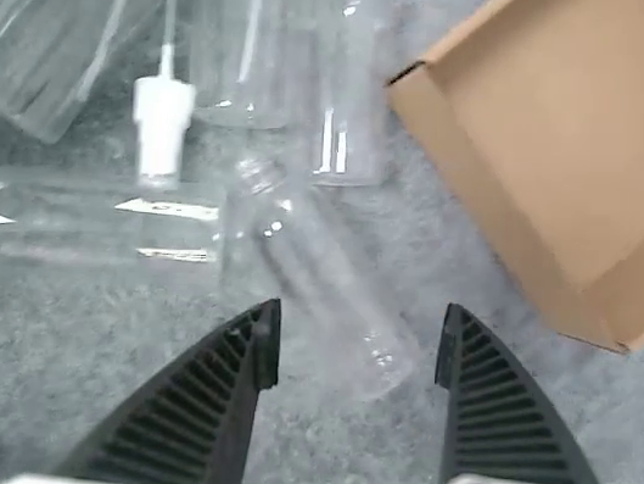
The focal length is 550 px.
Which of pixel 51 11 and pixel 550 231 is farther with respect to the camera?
pixel 550 231

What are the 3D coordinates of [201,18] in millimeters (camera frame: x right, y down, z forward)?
(-56, -103, 253)

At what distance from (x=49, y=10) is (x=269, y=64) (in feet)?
0.317

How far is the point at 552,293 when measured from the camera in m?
0.258

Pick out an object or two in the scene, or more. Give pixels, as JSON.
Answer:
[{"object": "clear plastic bottle", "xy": [324, 285]}]

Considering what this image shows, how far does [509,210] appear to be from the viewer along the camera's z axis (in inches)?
9.43

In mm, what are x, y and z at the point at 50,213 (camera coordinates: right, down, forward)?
(-117, -12, 239)

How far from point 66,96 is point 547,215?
241 mm

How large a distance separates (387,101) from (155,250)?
5.20 inches

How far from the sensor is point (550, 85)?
0.292m

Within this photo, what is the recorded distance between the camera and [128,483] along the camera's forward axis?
0.080 metres

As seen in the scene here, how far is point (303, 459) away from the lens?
0.263 meters

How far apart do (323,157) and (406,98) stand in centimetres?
4.8

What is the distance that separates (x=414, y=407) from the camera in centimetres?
27.3

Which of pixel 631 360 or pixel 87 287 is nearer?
pixel 87 287

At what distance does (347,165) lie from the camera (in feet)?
0.876

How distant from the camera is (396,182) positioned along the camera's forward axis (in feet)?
0.890
